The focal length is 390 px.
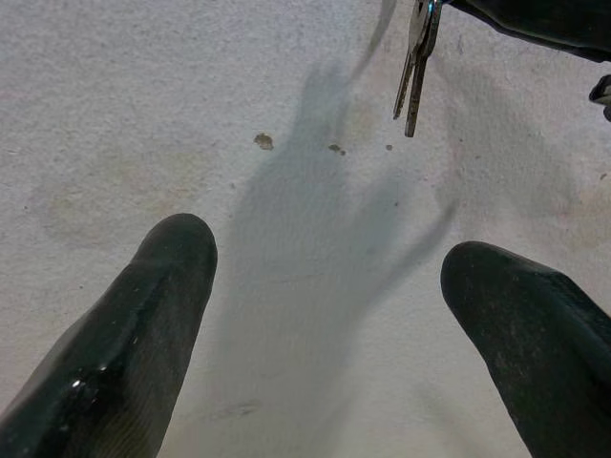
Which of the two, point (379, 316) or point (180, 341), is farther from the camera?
point (379, 316)

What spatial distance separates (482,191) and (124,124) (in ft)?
0.560

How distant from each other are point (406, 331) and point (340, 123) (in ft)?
0.488

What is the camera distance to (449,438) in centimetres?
33.2

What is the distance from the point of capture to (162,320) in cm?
6.7

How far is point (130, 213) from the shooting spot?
0.165 metres

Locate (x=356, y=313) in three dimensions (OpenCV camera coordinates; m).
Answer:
(0.031, 0.051, 0.231)

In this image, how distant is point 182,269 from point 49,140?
104 mm

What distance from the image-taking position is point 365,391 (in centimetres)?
27.5

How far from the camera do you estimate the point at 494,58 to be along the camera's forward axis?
0.533 feet

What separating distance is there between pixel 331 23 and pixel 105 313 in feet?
0.420

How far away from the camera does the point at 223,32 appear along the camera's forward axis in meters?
0.137

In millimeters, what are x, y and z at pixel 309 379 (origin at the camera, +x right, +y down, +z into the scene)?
(3, 99, 254)

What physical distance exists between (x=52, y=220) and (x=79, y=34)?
2.94 inches

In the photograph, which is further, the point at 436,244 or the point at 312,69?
the point at 436,244

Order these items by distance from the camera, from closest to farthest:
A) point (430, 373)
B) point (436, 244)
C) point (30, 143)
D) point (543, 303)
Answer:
1. point (543, 303)
2. point (30, 143)
3. point (436, 244)
4. point (430, 373)

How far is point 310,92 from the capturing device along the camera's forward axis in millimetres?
155

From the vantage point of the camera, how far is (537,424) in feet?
0.229

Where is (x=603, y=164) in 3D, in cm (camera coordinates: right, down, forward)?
(16.3, -3.5, 20.7)

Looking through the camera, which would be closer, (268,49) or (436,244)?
(268,49)

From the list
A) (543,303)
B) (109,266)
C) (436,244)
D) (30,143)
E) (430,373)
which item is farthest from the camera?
(430,373)

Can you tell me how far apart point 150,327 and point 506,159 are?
0.617 feet

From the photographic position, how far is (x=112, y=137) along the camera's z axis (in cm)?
14.8
